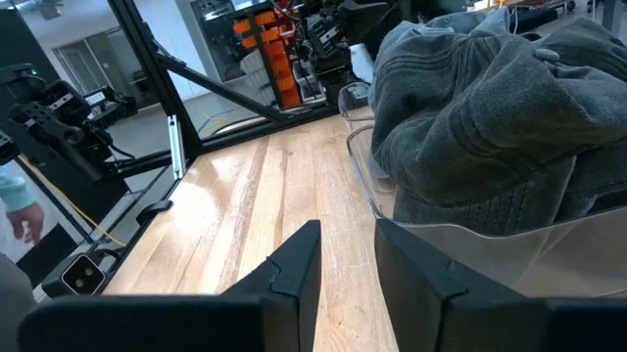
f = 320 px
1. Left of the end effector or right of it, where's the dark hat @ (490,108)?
right
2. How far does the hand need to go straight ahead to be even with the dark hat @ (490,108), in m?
0.055m
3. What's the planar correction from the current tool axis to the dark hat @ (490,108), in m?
right by 0.072m and up by 0.035m
